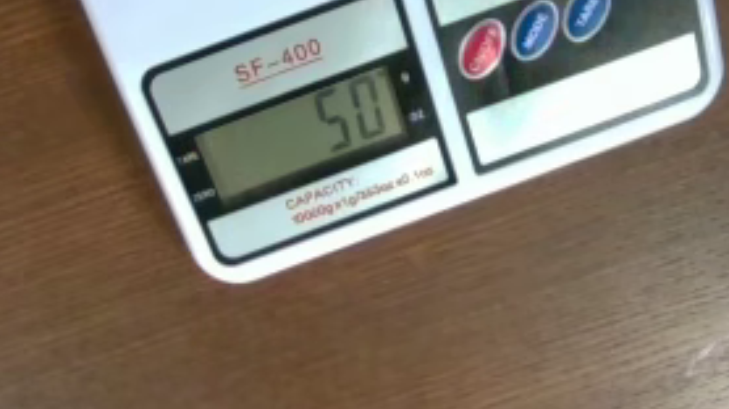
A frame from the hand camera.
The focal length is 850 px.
Question: The scale at x=360, y=11 is how far from the camera? (in cm)
Answer: 21.6 cm.

Question: depth from camera for pixel x=572, y=334
(in cm)
Answer: 26.0 cm.

Question: Has pixel x=19, y=35 got more than 54 cm of space between it and the camera? Reply YES or NO.
Answer: NO.

Question: distance the scale at x=360, y=11 and pixel x=19, y=35
(in cm)
Answer: 9.2 cm.

Question: Quick check: how far is pixel x=35, y=276 from pixel x=572, y=334? (in cm)
Answer: 16.0 cm.

Question: Tell me the distance between the camera and pixel x=313, y=142. (in cm)
Answer: 22.4 cm.

Question: how far apart pixel x=27, y=239 and pixel x=313, y=142
(in cm)
Answer: 8.7 cm.

Question: Let me know the depth of pixel x=200, y=163. (in cm)
Answer: 22.1 cm.

